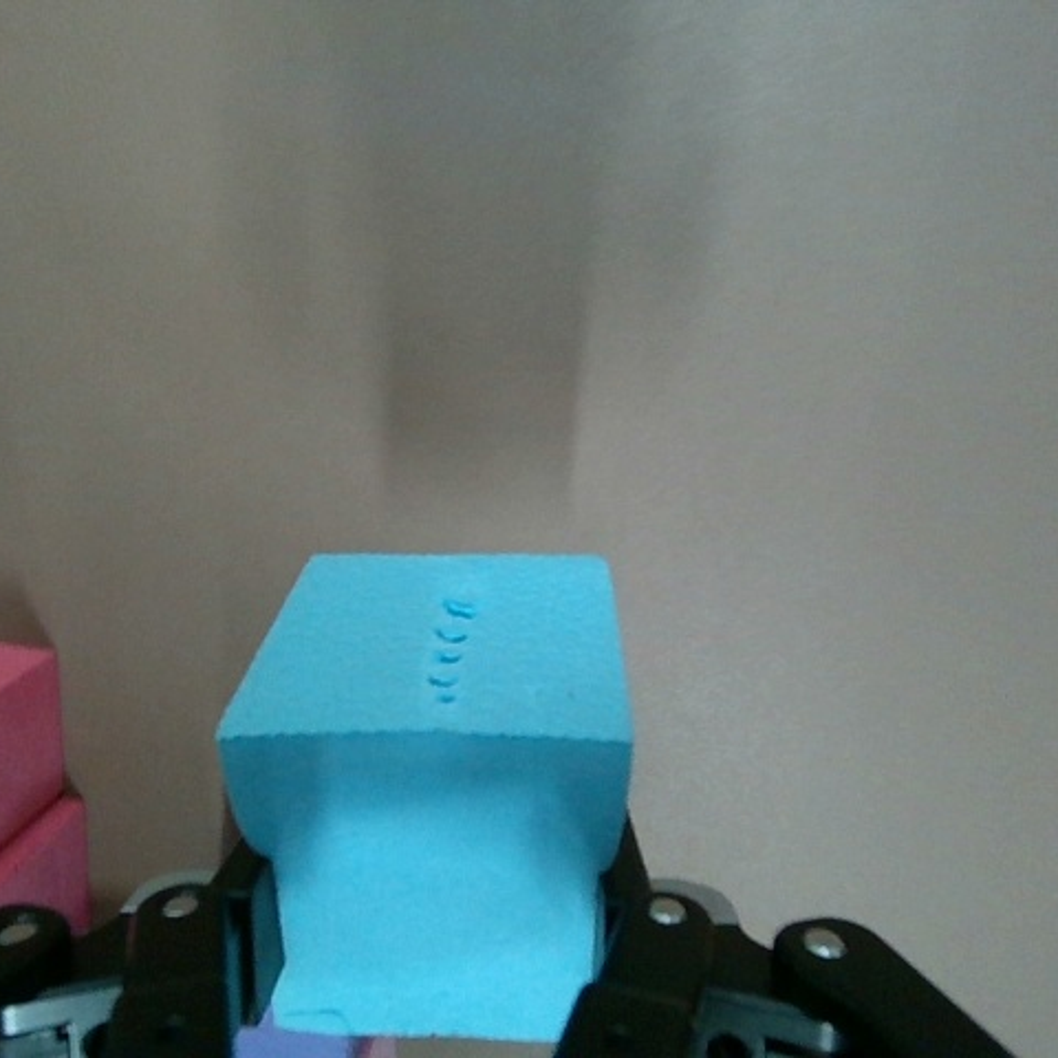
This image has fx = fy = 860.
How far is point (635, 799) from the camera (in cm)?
30.6
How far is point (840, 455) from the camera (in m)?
0.267
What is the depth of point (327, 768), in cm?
11.9
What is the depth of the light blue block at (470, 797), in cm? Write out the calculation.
True size: about 5.6 cm
Edges: (232, 797), (624, 797)
Apparent size = 624 - 232 = 392 px
Distance = focal length * true size / apparent size = 860 * 5.6 / 392 = 12.3 cm
